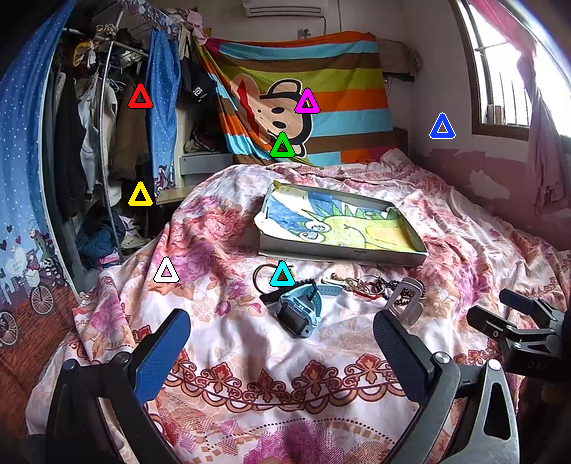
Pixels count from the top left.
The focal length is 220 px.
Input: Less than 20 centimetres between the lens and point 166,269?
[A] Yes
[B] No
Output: [B]
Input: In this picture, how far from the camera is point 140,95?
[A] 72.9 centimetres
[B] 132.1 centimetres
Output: [A]
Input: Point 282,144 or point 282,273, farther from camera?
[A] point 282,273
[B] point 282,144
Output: [B]
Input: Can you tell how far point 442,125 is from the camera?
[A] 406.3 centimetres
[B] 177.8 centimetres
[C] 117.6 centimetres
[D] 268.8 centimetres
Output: [C]
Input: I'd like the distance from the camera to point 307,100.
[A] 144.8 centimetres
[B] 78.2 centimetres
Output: [A]
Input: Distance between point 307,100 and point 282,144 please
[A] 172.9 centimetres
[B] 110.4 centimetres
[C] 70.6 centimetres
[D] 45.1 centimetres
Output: [D]
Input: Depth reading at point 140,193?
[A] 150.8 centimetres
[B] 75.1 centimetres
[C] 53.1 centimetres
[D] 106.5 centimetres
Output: [D]
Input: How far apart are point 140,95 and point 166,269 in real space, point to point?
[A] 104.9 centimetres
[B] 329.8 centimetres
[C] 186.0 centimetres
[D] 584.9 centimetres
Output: [A]
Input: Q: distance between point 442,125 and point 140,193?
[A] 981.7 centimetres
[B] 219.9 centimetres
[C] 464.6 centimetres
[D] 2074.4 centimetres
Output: [B]
